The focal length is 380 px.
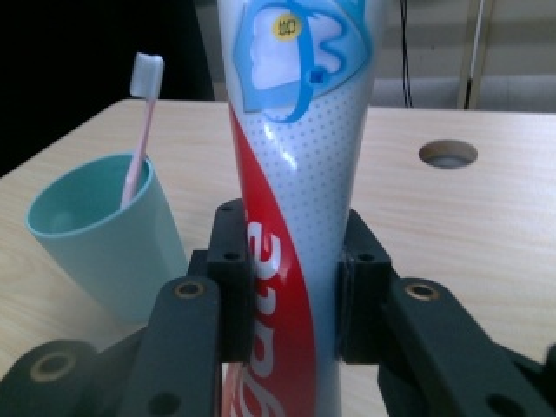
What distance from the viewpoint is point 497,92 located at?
4.385ft

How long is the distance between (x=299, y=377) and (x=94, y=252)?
175 millimetres

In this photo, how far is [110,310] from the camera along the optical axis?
0.863 ft

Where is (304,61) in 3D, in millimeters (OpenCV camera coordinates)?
(4, -25, 65)

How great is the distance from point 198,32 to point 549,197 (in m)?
1.318

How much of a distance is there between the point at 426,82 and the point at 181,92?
2.885 ft

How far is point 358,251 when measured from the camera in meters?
0.082

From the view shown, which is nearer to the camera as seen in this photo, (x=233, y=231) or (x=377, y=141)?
(x=233, y=231)

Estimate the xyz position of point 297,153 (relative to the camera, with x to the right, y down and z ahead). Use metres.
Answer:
(0.004, -0.011, 0.074)

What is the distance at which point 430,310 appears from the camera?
68 mm

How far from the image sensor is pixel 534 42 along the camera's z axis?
119.9 centimetres

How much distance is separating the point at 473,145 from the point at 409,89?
1.145m

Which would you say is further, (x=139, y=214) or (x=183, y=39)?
(x=183, y=39)

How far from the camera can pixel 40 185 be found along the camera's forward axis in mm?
469

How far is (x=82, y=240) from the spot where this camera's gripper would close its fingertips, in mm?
147

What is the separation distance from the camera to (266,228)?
79 millimetres

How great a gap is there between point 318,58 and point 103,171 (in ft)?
0.820

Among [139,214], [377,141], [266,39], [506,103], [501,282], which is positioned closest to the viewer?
[266,39]

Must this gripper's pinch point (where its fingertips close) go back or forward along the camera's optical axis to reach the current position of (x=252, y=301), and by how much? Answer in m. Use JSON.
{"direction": "back", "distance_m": 0.033}

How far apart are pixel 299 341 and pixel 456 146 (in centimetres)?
34.5

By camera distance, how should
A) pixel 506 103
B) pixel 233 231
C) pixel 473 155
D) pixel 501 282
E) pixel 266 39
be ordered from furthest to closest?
1. pixel 506 103
2. pixel 473 155
3. pixel 501 282
4. pixel 233 231
5. pixel 266 39

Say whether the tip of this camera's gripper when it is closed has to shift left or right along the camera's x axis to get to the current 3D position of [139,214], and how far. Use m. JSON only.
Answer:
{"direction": "left", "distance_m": 0.083}

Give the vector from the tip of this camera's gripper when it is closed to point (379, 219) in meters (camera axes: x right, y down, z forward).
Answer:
(0.082, 0.003, 0.201)

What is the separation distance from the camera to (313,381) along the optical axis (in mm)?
83

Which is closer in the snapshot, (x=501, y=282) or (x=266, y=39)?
(x=266, y=39)

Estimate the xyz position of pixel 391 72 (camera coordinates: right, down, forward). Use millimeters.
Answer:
(406, -491, 1388)

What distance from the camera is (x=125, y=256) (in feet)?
0.742
